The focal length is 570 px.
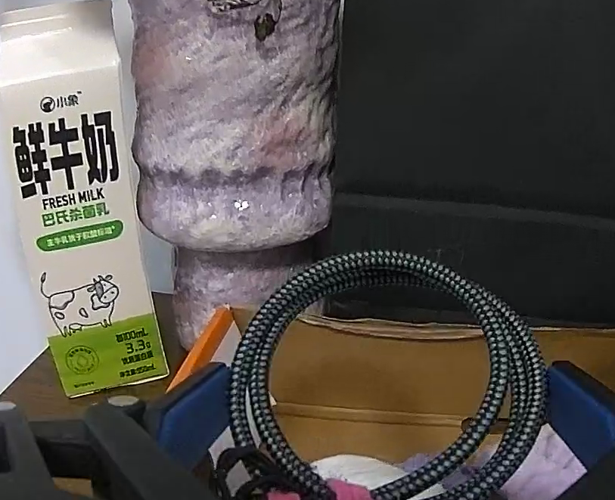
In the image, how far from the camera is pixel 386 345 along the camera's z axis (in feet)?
0.964

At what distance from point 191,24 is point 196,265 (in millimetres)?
143

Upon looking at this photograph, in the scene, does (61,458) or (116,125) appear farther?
(116,125)

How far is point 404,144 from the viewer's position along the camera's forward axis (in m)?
0.282

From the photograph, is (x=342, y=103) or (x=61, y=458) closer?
(x=61, y=458)

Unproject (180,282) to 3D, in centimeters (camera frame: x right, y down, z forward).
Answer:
(-8.3, 2.1, 36.0)

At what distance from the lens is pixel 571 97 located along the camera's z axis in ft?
0.812

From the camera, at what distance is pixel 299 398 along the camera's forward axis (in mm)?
320

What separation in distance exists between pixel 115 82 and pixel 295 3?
0.103 m

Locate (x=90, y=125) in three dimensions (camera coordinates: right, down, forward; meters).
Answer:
(-0.118, -0.065, 0.284)

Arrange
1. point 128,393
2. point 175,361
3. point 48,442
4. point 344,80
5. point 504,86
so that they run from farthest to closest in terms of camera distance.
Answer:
1. point 175,361
2. point 128,393
3. point 344,80
4. point 504,86
5. point 48,442

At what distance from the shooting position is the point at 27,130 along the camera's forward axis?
0.889ft

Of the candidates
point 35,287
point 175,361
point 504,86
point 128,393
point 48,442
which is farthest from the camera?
point 175,361

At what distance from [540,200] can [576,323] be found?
7.4 cm

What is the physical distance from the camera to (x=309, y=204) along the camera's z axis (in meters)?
0.315

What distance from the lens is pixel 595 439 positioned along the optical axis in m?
0.106

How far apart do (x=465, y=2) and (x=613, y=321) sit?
189 millimetres

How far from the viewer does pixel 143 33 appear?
28.2 centimetres

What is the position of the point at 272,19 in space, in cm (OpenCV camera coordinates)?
(-1.9, -11.1, 25.9)

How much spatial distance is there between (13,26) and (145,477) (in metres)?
0.291

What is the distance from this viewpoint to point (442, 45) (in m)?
0.258

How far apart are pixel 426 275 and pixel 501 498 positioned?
11.2cm

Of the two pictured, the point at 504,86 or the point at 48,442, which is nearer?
the point at 48,442
